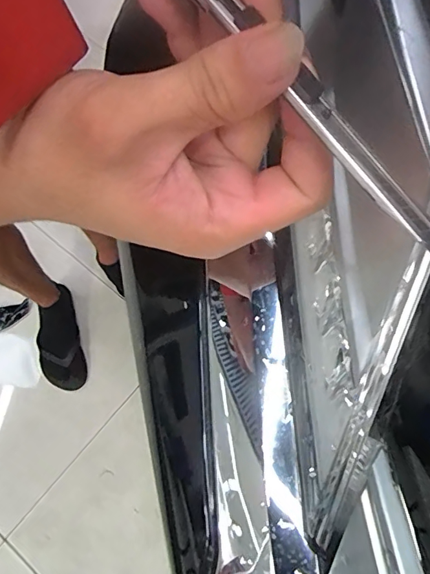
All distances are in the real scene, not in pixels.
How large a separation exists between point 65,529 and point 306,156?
1158 millimetres

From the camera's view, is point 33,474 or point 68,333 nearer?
point 33,474

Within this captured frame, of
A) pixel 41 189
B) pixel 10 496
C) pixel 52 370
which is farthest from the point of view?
pixel 52 370

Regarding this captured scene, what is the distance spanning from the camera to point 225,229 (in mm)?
170

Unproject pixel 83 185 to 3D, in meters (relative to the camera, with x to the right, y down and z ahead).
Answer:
(-0.047, -0.036, 0.162)

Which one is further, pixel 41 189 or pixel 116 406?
pixel 116 406

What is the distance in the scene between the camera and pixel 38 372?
1156 millimetres

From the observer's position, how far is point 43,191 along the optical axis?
17.3cm

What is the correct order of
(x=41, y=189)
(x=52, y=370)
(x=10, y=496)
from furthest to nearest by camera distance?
1. (x=52, y=370)
2. (x=10, y=496)
3. (x=41, y=189)

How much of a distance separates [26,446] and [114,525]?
27.8 centimetres

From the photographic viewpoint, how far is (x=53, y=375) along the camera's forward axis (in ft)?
3.764

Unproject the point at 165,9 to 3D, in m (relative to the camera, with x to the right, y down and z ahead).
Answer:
(-0.018, -0.102, 0.169)

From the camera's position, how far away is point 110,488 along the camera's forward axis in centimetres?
109.1

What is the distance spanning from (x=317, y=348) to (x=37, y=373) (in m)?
1.079

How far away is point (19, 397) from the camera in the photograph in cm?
112.3

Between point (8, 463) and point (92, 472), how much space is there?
193mm

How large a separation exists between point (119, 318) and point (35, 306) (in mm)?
233

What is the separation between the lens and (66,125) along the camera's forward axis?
0.479 feet

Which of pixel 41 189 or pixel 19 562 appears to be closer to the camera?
pixel 41 189

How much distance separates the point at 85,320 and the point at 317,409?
1047mm

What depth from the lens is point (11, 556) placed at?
1.021 meters

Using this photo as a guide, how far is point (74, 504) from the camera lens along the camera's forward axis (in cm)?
108.2

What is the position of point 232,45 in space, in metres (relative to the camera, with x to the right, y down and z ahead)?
(0.005, -0.072, 0.137)
